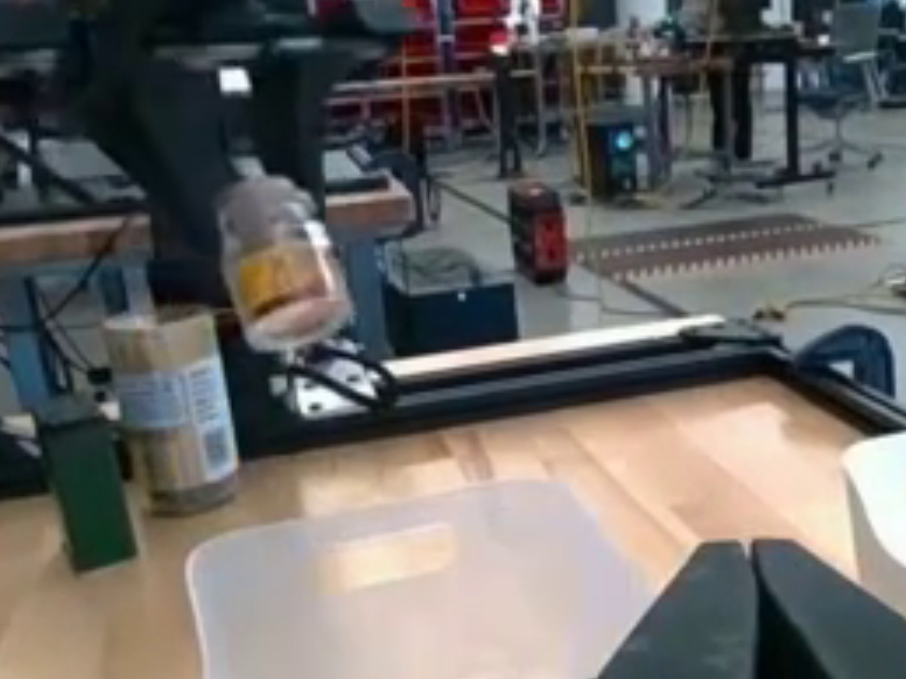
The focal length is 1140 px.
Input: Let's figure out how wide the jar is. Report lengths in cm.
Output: 3.9 centimetres
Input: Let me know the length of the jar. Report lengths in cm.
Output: 6.8 centimetres
